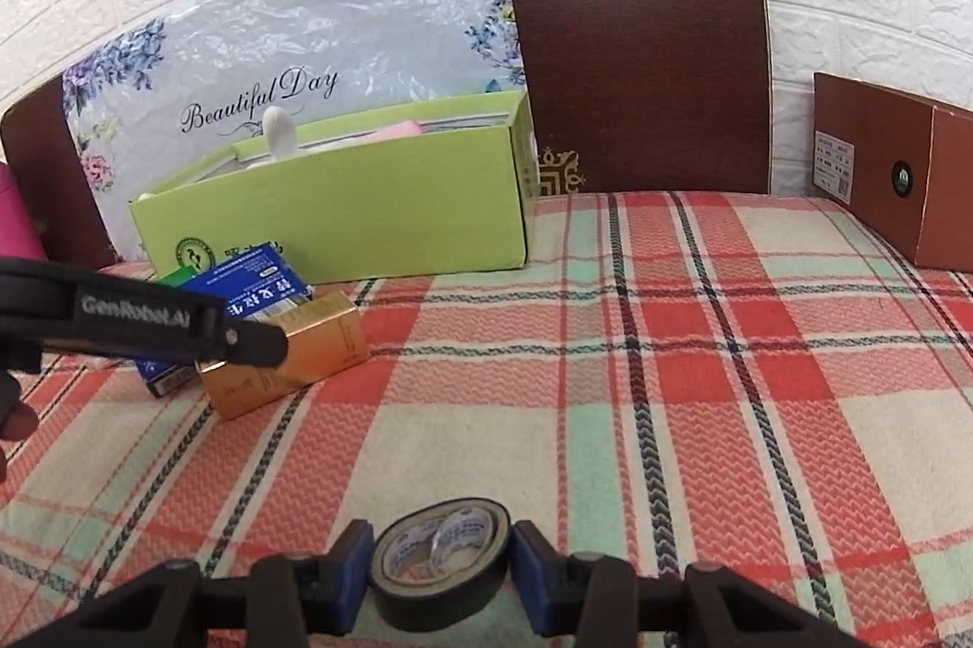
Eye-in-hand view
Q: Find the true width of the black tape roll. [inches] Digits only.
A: 1.3
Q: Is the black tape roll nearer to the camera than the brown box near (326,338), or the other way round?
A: black tape roll
